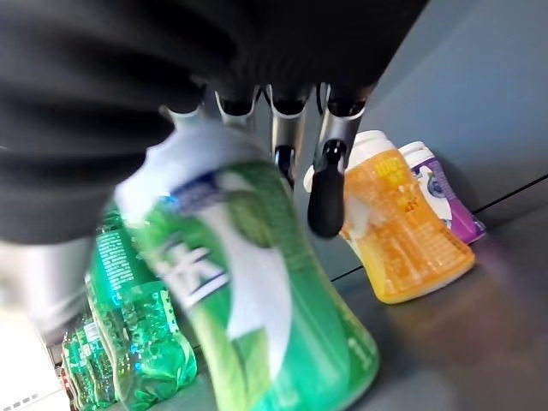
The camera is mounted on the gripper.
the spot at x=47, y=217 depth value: 6 cm.
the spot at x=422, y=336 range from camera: 9 cm.
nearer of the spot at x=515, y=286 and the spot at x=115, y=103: The spot at x=115, y=103.
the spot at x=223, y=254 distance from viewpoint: 7 cm.
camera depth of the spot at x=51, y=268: 7 cm.
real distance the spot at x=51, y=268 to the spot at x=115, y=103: 5 cm.
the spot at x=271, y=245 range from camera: 8 cm.
